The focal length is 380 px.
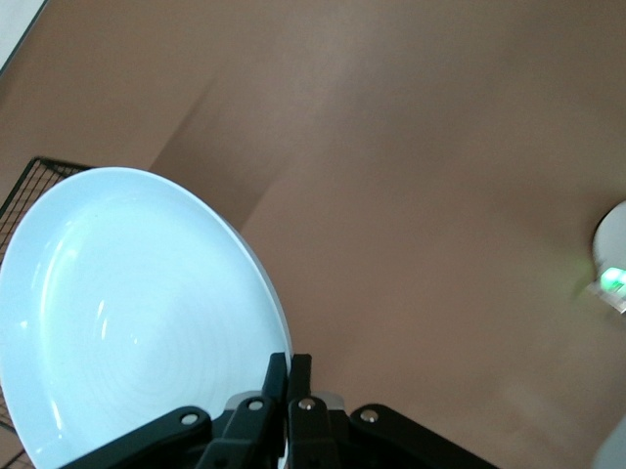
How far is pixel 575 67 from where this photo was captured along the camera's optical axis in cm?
59.8

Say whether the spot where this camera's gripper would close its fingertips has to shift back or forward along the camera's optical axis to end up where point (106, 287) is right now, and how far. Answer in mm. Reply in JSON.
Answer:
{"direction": "forward", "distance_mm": 23}

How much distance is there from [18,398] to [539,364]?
2.375 feet

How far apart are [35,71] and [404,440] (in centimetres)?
72.7

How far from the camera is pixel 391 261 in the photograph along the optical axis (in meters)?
0.625

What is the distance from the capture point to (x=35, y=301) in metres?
0.192

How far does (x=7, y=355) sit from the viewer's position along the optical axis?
18.6 centimetres

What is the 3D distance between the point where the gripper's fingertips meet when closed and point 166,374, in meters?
0.063

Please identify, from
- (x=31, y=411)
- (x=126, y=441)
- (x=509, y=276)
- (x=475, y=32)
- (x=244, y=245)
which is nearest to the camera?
(x=126, y=441)

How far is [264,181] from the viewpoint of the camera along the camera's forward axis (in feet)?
1.984

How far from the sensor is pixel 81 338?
193 millimetres

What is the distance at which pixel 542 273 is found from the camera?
634 millimetres

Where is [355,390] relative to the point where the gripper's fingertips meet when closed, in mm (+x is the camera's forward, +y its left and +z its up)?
(484, -79, -206)

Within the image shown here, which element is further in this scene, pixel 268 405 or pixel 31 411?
pixel 31 411

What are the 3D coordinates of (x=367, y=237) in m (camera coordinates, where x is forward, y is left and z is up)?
(0.620, -0.084, -0.003)

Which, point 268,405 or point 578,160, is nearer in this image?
point 268,405

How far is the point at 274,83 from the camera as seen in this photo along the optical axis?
1.931 ft

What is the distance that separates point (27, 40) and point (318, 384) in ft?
2.332

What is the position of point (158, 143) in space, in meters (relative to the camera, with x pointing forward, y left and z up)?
(0.593, 0.247, 0.147)

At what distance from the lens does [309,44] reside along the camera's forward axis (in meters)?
0.583

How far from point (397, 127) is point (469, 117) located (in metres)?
0.116

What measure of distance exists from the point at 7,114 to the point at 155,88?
233 millimetres

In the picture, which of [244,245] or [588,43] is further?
[588,43]

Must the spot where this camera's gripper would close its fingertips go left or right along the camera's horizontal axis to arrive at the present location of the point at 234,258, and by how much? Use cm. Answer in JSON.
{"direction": "left", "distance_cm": 2.4}

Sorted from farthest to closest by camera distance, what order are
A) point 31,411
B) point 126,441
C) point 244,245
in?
point 31,411 > point 244,245 > point 126,441

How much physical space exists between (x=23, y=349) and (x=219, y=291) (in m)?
0.112

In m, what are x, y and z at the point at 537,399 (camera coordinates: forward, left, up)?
(0.658, -0.389, -0.287)
